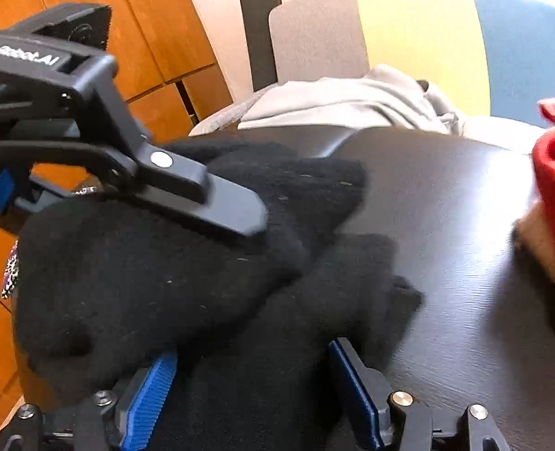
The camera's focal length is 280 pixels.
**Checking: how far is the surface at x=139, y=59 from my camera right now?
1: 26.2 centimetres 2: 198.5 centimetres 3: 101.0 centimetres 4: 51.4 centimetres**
3

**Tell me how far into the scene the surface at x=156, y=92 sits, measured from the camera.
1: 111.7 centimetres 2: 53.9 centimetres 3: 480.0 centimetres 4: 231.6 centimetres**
1

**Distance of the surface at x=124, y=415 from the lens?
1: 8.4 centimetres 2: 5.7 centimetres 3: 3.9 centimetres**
2

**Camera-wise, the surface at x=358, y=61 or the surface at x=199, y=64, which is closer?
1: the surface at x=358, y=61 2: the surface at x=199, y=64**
1

